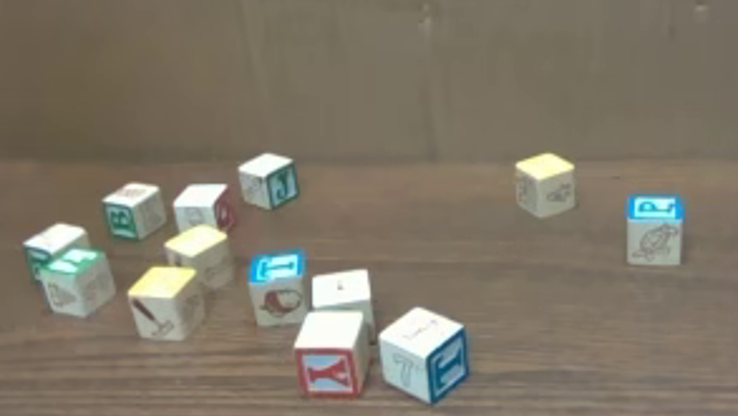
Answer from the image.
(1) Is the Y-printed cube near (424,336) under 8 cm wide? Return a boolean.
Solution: true
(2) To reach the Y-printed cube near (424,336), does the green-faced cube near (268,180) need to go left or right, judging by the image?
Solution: right
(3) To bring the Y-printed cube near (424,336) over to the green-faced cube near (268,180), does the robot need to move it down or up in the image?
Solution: up
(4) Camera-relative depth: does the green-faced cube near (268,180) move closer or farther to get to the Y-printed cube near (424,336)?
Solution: closer
